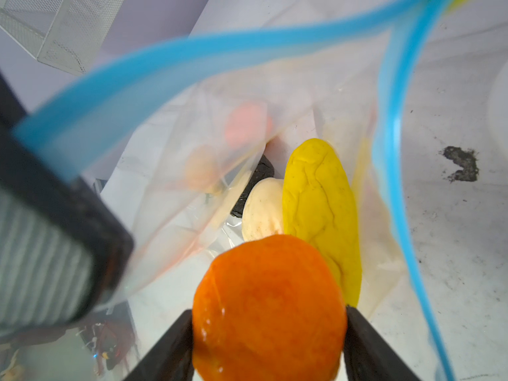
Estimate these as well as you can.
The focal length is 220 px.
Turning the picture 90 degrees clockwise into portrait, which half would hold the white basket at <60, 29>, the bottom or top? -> top
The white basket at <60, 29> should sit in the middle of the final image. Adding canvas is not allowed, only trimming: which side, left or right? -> right
